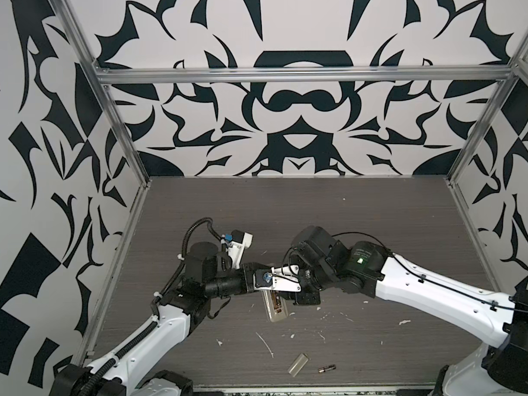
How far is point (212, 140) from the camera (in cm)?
115.0
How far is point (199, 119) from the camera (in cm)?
108.3
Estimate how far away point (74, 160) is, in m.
0.88
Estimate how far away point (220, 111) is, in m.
1.06
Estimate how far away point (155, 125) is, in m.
1.10
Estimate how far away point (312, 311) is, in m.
0.91
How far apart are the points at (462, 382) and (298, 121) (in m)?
0.84
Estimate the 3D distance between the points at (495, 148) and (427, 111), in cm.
24.3
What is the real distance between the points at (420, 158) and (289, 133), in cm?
50.0
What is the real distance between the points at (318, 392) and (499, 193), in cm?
80.2
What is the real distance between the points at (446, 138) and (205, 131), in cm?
83.6
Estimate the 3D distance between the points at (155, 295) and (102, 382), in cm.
22.6
